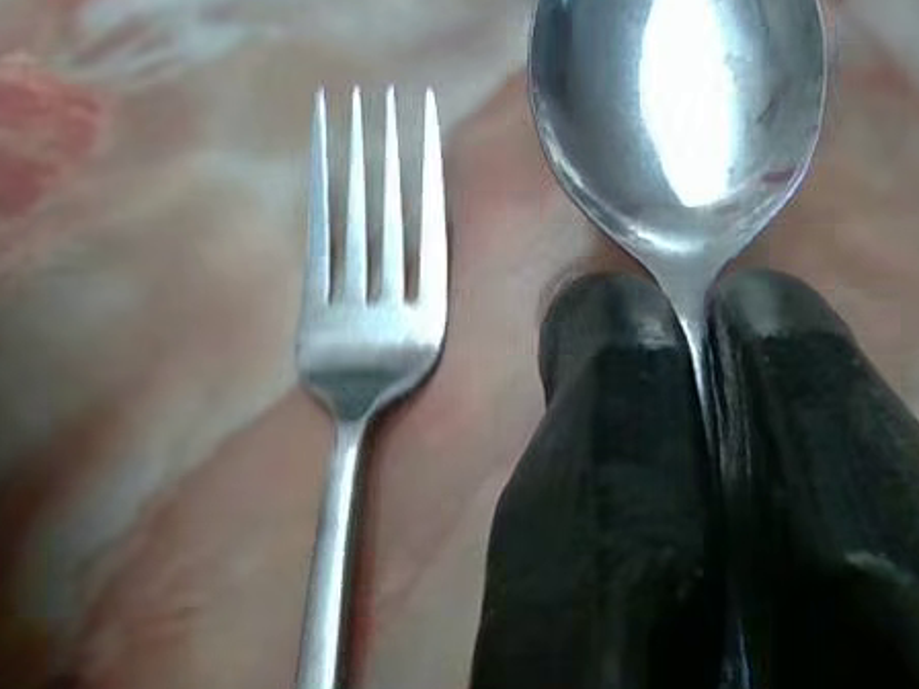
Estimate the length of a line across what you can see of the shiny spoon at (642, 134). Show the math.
True size: about 4.2 cm
Endpoints: (531, 99), (799, 184)
Size in pixels = sqrt((799 - 531)^2 + (184 - 99)^2) = 281 px
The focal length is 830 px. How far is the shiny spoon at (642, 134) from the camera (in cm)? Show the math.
Depth = focal length * true size / size in pixels = 830 * 4.2 / 281 = 12.4 cm
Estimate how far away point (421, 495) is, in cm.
11.4
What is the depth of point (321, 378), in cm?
12.0
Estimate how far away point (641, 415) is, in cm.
6.9
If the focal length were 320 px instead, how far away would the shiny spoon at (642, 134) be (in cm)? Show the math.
Depth = focal length * true size / size in pixels = 320 * 4.2 / 281 = 4.8 cm
